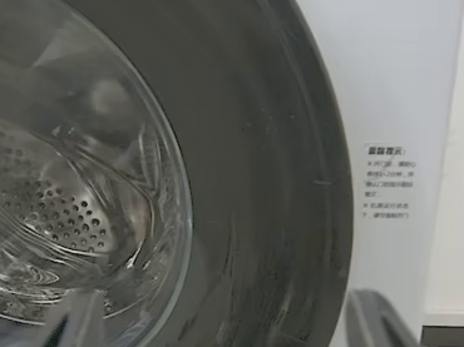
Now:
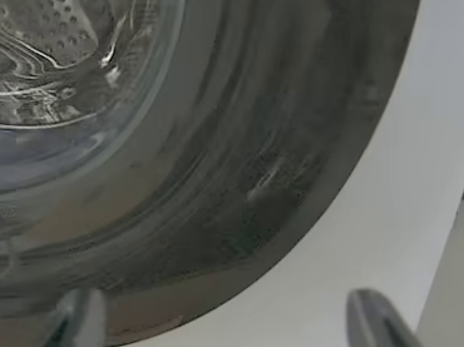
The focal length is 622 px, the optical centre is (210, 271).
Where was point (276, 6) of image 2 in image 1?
[254, 248]
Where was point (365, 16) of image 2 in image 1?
[316, 254]
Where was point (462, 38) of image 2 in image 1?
[393, 254]
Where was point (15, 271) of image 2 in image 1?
out of view
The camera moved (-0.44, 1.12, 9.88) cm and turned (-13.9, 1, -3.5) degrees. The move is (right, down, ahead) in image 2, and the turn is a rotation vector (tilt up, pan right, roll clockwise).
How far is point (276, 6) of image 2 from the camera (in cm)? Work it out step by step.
Match in image 1: (254, 248)
Lens distortion: small
With the camera's turn undone = (254, 248) rotated by (13.9, -1, 3.5) degrees = (251, 95)
Shift in y = 95 − 6 = 89 px
Pixels from centre = 95 − 271 = -176 px
Depth = (focal length × move down − pixels from centre × move ahead) ÷ shift = (622 × 1.12 − (-176) × 9.88) ÷ 89 = (696.64 − (-1738.88)) ÷ 89 = 2435.52 ÷ 89 = 27.4 cm
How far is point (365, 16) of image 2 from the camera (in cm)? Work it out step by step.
Match in image 1: (316, 254)
Lens distortion: small
With the camera's turn undone = (316, 254) rotated by (13.9, -1, 3.5) degrees = (314, 106)
Shift in y = 106 − 16 = 90 px
Pixels from centre = 106 − 271 = -165 px
Depth = (focal length × move down − pixels from centre × move ahead) ÷ shift = (622 × 1.12 − (-165) × 9.88) ÷ 90 = (696.64 − (-1630.2)) ÷ 90 = 2326.84 ÷ 90 = 25.9 cm
